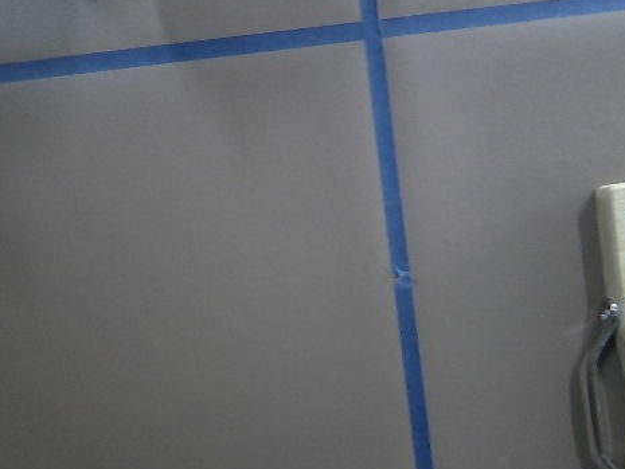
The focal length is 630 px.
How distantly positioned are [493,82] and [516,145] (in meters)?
0.036

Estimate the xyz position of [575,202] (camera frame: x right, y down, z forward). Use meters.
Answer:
(0.144, -0.017, 0.343)

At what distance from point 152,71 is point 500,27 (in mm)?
187

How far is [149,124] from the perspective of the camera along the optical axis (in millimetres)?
335

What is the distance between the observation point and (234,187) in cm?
33.7

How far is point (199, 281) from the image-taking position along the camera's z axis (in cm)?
33.6

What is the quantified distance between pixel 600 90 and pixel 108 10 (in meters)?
0.266

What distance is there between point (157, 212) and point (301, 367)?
0.114 meters

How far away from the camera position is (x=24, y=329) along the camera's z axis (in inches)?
13.12

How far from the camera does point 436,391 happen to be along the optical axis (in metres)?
0.340

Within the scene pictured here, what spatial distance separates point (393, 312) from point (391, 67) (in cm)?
13.2

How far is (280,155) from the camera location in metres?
0.338

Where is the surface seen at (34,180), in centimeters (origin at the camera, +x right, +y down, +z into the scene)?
(-14.7, -2.8, 33.3)

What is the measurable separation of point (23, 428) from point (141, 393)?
0.218 ft

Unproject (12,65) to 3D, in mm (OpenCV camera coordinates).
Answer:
(-157, -89, 333)

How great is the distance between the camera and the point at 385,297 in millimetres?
340

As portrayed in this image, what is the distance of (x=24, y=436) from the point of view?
33.3cm

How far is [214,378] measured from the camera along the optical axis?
33.7 centimetres
